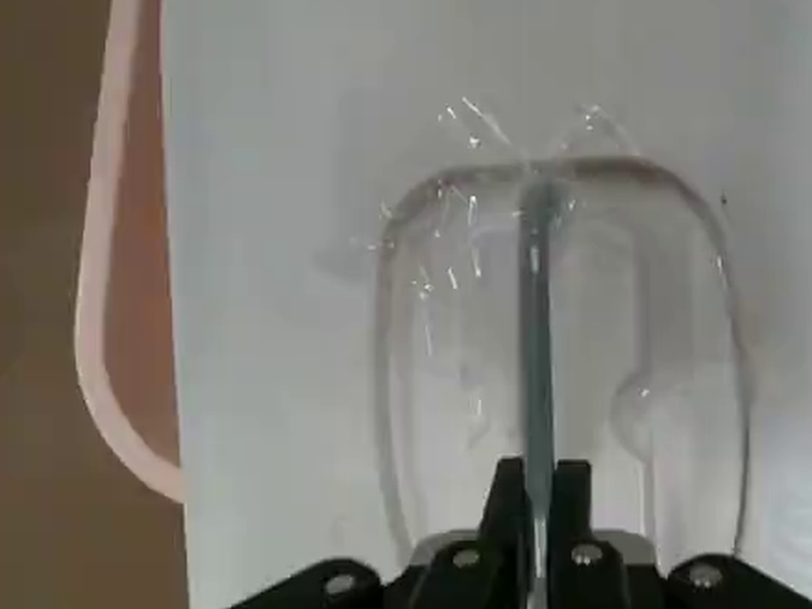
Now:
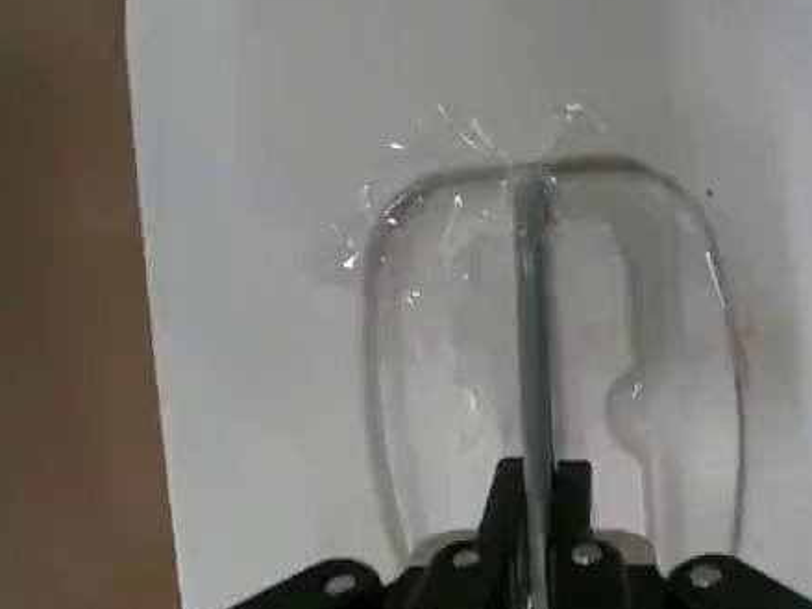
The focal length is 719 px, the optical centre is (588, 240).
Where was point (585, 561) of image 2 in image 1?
on the gripper
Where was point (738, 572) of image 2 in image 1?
on the gripper
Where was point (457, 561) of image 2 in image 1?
on the gripper
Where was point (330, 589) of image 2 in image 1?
on the gripper
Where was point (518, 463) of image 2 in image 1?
on the gripper
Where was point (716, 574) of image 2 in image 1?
on the gripper
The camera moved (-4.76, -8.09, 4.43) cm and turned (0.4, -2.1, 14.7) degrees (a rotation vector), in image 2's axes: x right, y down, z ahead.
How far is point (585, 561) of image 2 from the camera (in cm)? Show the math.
Same point in image 1: it moves with the camera, so can't triangulate
Depth by eye: about 10.6 cm
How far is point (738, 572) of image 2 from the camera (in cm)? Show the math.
Same point in image 1: it moves with the camera, so can't triangulate
Depth by eye: about 10.1 cm
